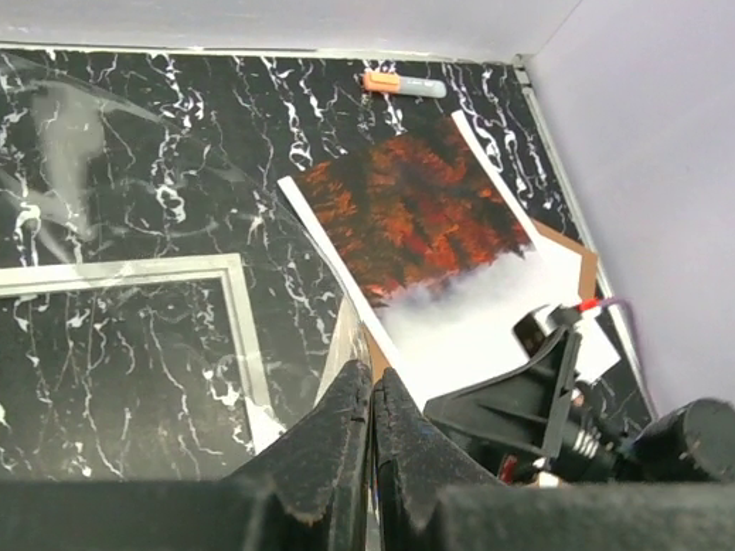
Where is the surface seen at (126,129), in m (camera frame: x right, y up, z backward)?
(-0.245, 0.148, -0.634)

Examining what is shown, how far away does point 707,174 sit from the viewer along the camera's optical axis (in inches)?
28.98

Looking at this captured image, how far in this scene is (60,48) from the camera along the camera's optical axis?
0.639m

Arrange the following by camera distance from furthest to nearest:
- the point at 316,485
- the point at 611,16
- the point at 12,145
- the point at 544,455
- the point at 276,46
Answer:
the point at 611,16, the point at 276,46, the point at 12,145, the point at 544,455, the point at 316,485

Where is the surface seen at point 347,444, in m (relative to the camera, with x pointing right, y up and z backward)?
(-0.003, -0.026, -0.095)

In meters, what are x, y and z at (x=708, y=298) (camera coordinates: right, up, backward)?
(0.427, -0.028, -0.751)

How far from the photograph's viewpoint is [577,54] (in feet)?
2.902

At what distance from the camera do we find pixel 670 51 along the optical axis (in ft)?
2.487

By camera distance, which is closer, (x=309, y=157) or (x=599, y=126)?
(x=309, y=157)

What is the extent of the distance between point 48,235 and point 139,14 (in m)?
0.256

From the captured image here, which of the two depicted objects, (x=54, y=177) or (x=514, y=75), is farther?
(x=514, y=75)

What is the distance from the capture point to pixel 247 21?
2.322 ft

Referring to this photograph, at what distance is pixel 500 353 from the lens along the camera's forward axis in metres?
0.724

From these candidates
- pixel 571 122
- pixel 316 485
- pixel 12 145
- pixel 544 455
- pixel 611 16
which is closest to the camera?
pixel 316 485

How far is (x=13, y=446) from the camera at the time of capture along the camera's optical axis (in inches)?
19.34

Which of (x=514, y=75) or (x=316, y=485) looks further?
(x=514, y=75)

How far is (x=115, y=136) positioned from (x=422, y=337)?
0.384 m

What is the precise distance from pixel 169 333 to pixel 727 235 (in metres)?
0.643

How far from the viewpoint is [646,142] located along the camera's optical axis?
80.4 cm

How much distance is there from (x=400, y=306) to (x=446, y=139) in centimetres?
25.6

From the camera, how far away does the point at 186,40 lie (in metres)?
0.696

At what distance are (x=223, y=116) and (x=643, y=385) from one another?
0.633 m

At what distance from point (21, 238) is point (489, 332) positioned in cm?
49.8
